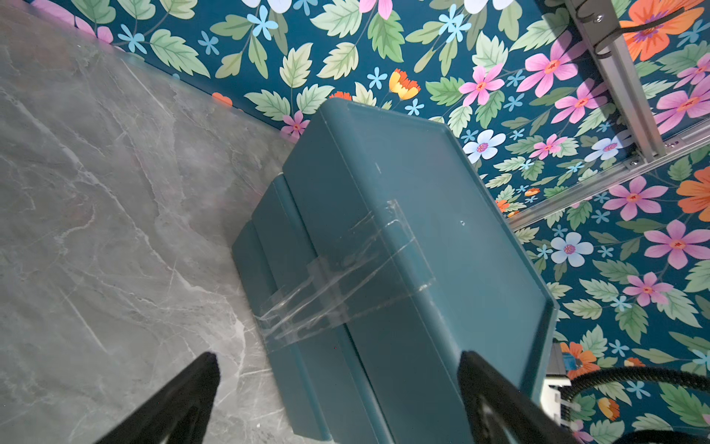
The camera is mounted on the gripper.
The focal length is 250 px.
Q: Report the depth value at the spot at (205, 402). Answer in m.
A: Somewhere near 0.08m.
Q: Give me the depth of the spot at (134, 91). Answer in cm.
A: I'd estimate 33cm.
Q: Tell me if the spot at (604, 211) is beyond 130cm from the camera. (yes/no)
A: No.
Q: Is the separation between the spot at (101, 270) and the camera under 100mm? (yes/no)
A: No.
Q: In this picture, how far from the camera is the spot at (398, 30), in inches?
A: Close to 14in.
